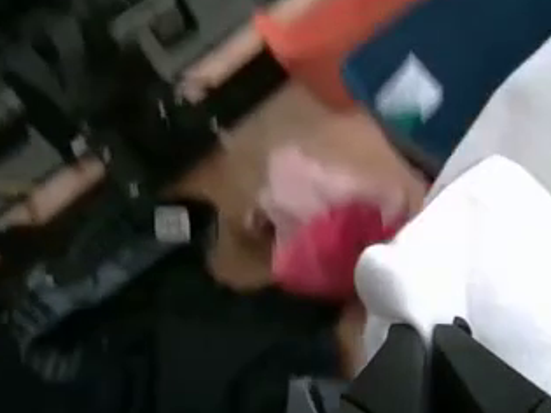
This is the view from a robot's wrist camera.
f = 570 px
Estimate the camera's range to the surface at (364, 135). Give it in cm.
54.2 centimetres
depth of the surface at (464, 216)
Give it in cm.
13.7 centimetres
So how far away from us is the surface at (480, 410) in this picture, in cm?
6.6 centimetres
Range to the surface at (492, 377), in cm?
7.4 centimetres
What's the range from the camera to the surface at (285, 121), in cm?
62.5 centimetres
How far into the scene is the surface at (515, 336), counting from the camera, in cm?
11.9 centimetres
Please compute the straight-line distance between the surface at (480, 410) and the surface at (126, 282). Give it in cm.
36.2 centimetres
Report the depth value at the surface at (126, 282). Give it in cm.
40.5 centimetres
